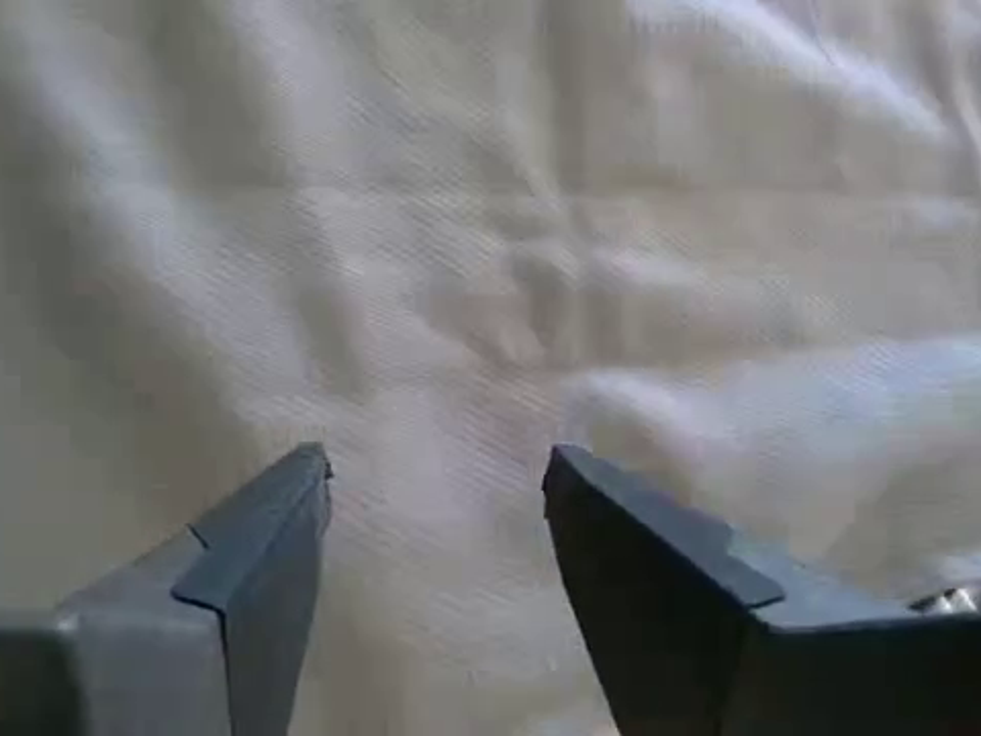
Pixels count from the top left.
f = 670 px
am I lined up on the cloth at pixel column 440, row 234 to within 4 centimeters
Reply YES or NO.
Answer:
YES
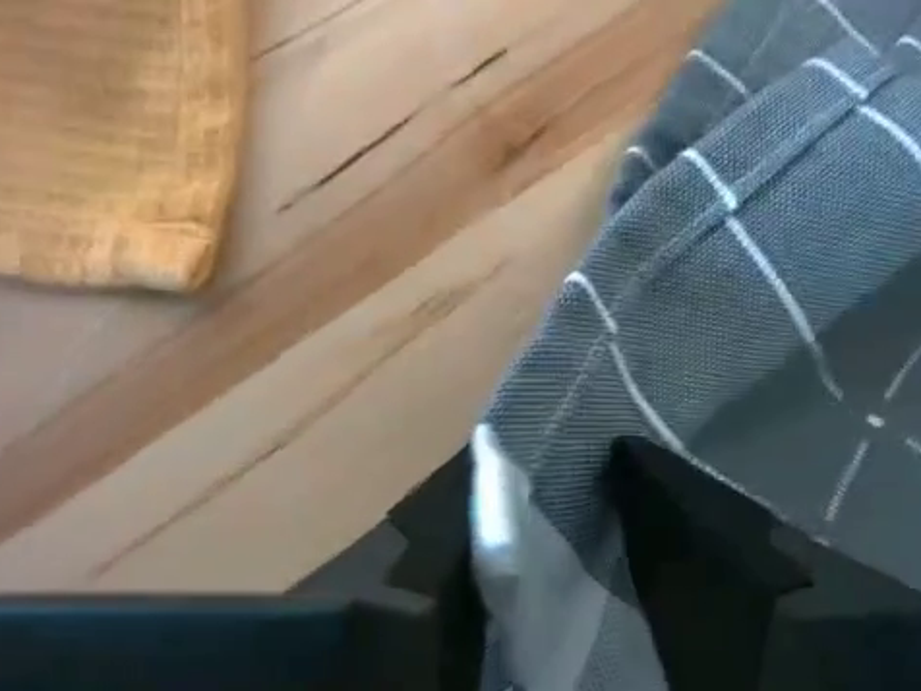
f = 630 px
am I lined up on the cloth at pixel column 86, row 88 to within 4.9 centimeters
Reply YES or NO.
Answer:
NO
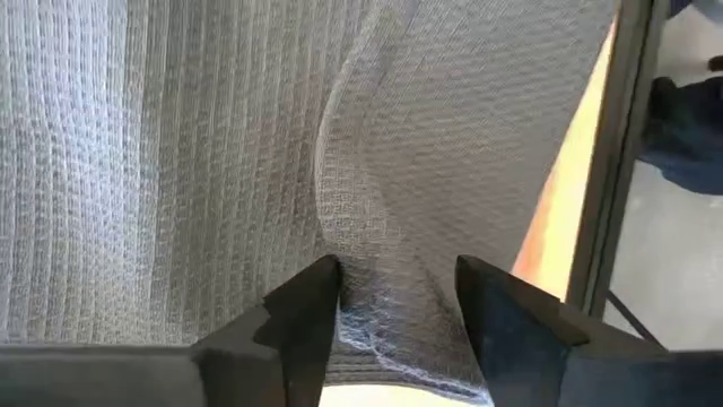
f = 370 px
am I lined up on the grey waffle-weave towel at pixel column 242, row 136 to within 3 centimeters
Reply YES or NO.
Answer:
NO
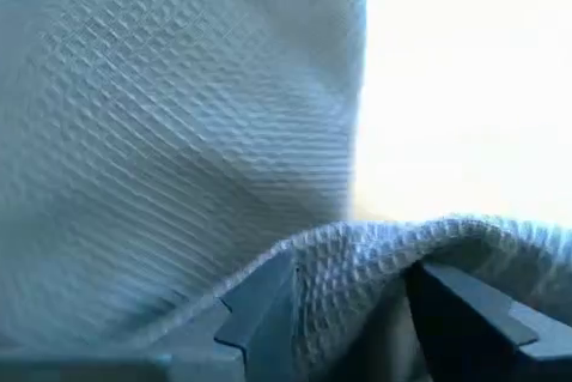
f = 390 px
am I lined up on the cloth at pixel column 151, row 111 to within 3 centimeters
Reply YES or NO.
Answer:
NO
